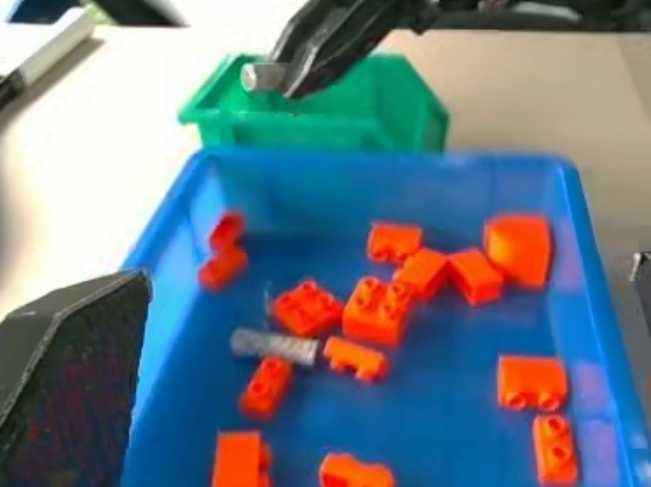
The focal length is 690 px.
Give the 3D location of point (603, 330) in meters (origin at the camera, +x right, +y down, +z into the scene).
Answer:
(0.112, 0.035, 0.277)

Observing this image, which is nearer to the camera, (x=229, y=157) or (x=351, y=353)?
(x=351, y=353)

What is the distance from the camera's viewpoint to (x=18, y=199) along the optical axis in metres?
0.492

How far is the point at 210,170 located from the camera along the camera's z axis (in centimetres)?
40.8

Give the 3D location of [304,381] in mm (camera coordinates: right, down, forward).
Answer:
(-10, 66, 332)

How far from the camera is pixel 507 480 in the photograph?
0.921 feet

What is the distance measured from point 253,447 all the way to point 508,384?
0.378 feet

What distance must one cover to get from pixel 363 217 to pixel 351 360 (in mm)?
111

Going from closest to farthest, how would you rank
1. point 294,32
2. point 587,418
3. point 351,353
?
1. point 587,418
2. point 351,353
3. point 294,32

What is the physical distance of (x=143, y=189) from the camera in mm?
491

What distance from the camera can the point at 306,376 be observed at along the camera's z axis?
33.4cm

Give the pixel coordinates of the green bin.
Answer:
[349,116]

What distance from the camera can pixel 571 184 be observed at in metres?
0.359

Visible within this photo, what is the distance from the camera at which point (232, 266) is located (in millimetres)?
394

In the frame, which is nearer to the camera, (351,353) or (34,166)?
(351,353)

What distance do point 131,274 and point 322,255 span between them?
31.2cm

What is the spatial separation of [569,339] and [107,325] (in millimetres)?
271

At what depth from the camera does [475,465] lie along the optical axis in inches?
11.34
